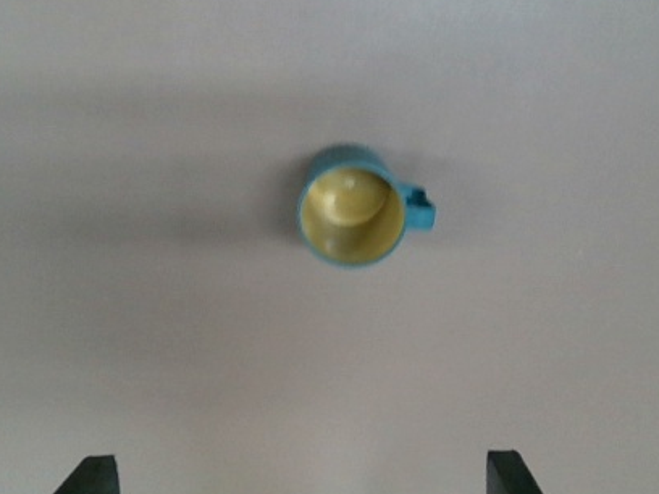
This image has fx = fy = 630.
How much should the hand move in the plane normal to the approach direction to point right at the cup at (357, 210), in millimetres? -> 26 millimetres right, 38 millimetres up
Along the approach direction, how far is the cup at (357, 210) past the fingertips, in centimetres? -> 38.5 centimetres
